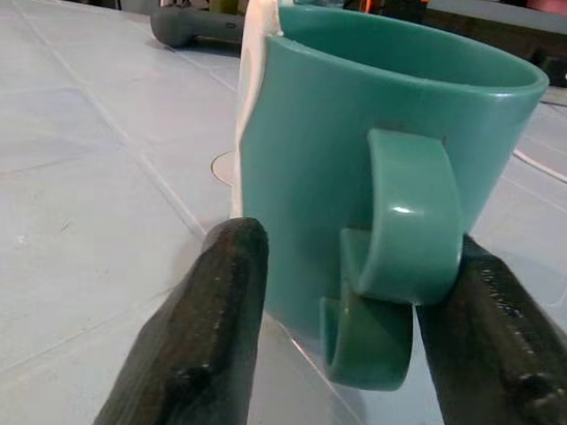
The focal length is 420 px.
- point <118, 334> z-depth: 13.5 cm
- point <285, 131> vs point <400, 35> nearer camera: point <285, 131>
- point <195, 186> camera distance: 21.5 cm
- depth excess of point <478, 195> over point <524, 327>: 5.0 cm
